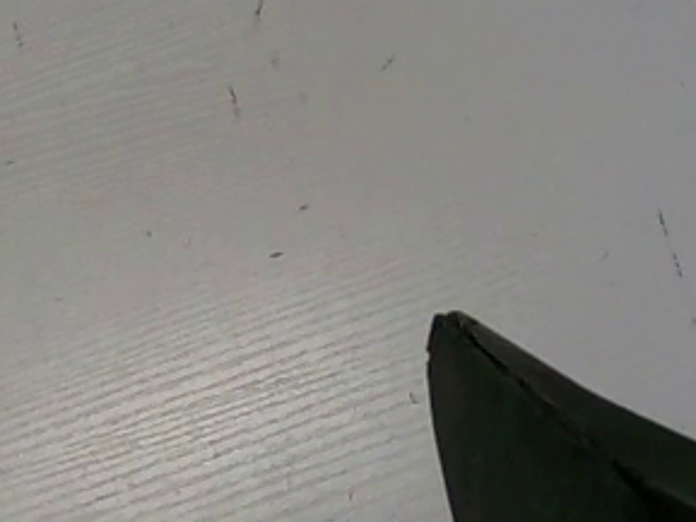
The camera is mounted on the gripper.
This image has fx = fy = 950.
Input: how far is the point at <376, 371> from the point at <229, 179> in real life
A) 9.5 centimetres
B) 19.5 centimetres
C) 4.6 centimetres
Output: A
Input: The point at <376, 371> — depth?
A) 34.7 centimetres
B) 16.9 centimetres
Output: A
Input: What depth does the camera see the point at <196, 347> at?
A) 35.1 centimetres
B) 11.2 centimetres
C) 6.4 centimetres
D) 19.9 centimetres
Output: A
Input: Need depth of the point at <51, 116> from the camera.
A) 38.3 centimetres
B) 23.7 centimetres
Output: A
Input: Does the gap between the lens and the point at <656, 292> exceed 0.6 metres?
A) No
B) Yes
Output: A
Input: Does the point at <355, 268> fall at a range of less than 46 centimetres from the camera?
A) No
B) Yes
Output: B
